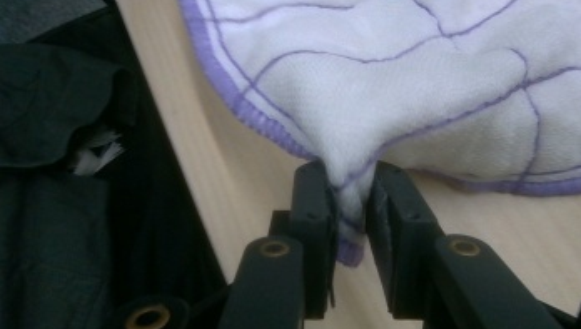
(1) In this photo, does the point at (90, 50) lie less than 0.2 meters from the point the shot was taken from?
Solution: No
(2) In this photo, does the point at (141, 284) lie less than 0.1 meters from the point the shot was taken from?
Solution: No
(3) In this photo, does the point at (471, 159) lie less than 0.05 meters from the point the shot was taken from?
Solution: No
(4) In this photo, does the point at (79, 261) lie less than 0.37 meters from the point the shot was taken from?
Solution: Yes
